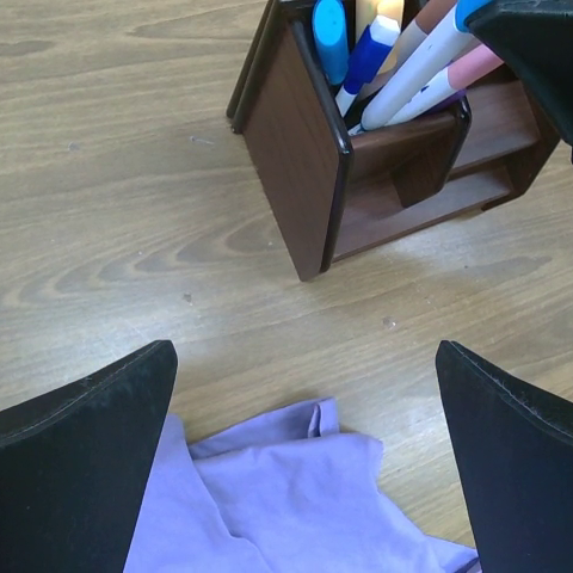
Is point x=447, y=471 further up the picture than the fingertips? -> No.
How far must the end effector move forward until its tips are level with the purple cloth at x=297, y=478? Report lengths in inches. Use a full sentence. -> In the gripper's forward direction, the gap from the tips to the purple cloth at x=297, y=478 measures 0.7in.
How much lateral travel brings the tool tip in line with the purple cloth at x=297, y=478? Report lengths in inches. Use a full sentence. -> The left/right gap between the gripper fingers and the purple cloth at x=297, y=478 measures 0.4in left.
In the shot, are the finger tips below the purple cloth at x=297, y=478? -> No.
